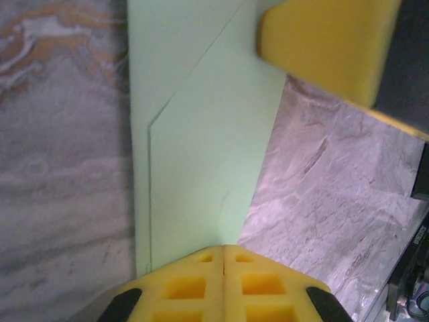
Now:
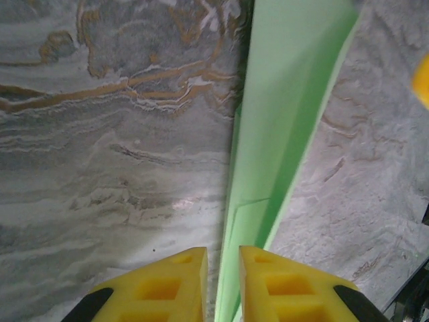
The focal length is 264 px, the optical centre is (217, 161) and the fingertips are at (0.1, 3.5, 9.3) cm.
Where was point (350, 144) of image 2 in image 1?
[333, 119]
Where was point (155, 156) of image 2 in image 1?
out of view
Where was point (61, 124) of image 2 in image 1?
out of view
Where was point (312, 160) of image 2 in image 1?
[286, 147]
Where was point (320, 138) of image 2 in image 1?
[293, 116]
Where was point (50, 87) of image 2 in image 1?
out of view
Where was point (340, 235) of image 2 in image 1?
[329, 234]
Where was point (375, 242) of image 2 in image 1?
[367, 230]
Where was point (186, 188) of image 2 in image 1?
[68, 230]
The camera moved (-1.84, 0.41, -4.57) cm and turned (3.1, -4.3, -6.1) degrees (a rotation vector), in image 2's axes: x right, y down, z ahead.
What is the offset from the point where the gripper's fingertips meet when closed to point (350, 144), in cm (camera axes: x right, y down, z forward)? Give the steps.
Same point in image 1: (333, 119)
Lens distortion: small
With the camera's turn undone = (333, 119) rotated by (-3.1, 4.3, 6.1) degrees = (360, 146)
Parallax in x = 360 - 350 = 10 px
Pixels from centre = 360 - 217 = 143 px
Depth = (focal length · move right - pixels from centre · move ahead) / parallax = (264 · (-1.84) - 143 · (-4.57)) / 10 = (-485.76 - (-653.51)) / 10 = 167.75 / 10 = 16.8 cm
Right of the camera = (x - centre x) · depth / focal length = (350 - 217) · 16.8 / 264 = 8.5 cm
Down from the camera = (y - centre y) · depth / focal length = (144 - 161) · 16.8 / 264 = -1.1 cm
Offset = (right, down, depth) - fingertips = (8.5, -1.1, 16.8) - (0.1, 3.5, 9.3) = (8.4, -4.6, 7.5) cm
Is that point where the fingertips would close? no
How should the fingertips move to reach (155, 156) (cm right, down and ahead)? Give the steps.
Same point in image 1: out of view, so can't triangulate
Depth by eye ≈ 9.6 cm
Right of the camera = (x - centre x) · depth / focal length = (155 - 217) · 9.6 / 264 = -2.3 cm
Down from the camera = (y - centre y) · depth / focal length = (156 - 161) · 9.6 / 264 = -0.2 cm
Offset = (right, down, depth) - fingertips = (-2.3, -0.2, 9.6) - (0.1, 3.5, 9.3) = (-2.4, -3.7, 0.3) cm
Is that point where the fingertips would close? no
